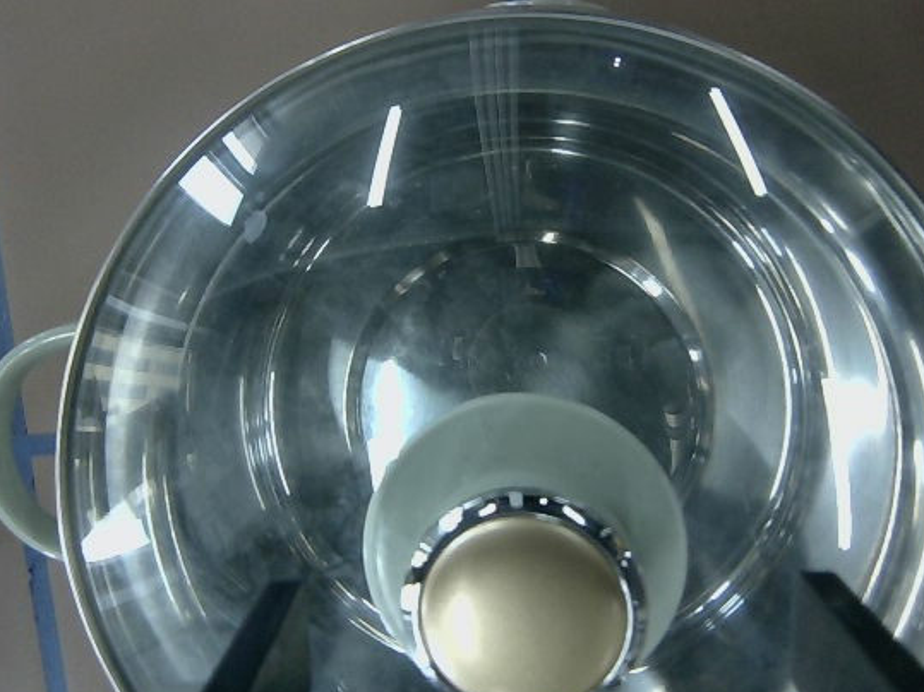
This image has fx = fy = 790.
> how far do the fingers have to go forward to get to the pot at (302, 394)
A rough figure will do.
0.11 meters
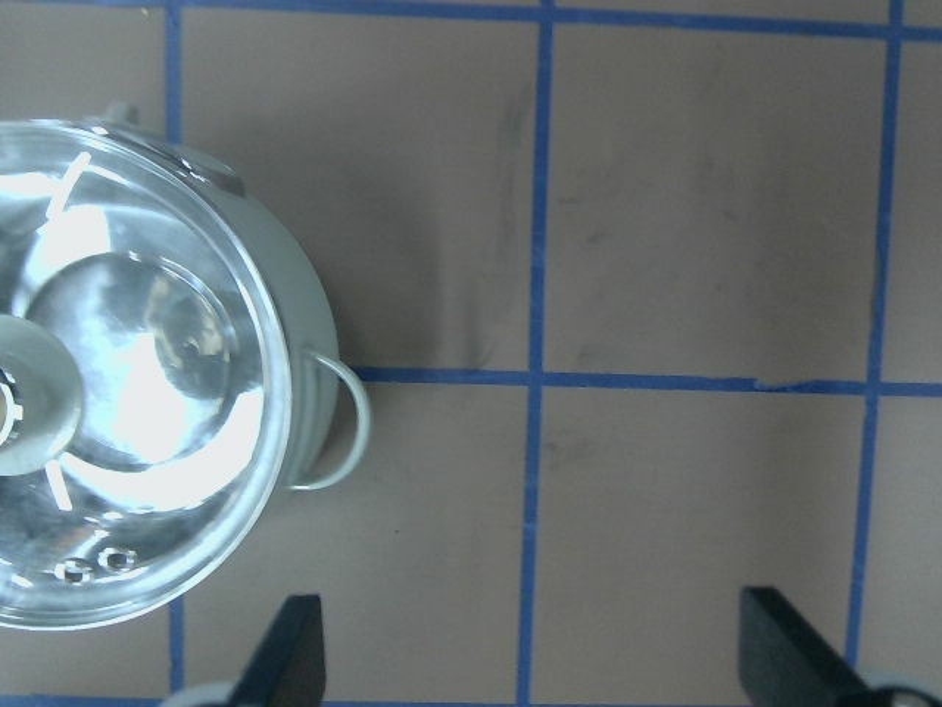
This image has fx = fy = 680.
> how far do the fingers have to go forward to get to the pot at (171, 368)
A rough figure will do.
0.24 meters
